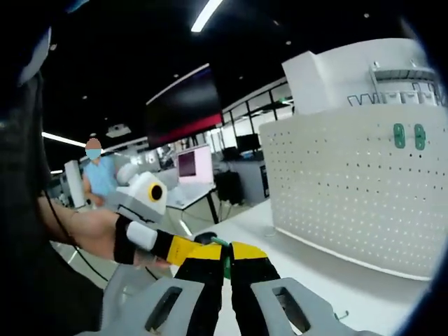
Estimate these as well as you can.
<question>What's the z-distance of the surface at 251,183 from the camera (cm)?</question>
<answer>Roughly 254.2 centimetres from the viewpoint.</answer>
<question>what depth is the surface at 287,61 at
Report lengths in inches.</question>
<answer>The camera is 83.5 inches from the surface at 287,61.</answer>
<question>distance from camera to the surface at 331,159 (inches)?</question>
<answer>Its depth is about 10.5 inches.</answer>
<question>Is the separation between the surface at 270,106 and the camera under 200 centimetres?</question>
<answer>nope</answer>
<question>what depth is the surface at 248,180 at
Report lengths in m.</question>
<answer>It's about 2.585 metres away.</answer>
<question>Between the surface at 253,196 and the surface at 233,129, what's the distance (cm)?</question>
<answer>About 343.6 centimetres.</answer>
